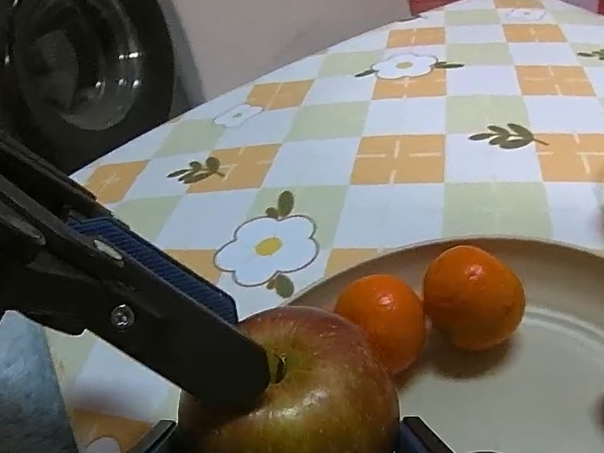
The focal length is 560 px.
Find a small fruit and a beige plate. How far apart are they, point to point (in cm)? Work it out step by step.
Small fruit: at (473, 295), depth ≈ 18.1 cm
Beige plate: at (527, 399), depth ≈ 18.2 cm
Difference across the image ≈ 4.3 cm
Depth difference = 18.2 − 18.1 = 0.1 cm
Distance = √(difference across the image² + depth difference²) = √(4.3² + 0.1²) = 4.3 cm
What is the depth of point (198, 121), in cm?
43.9
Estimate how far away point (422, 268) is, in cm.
21.7
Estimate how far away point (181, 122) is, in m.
0.449
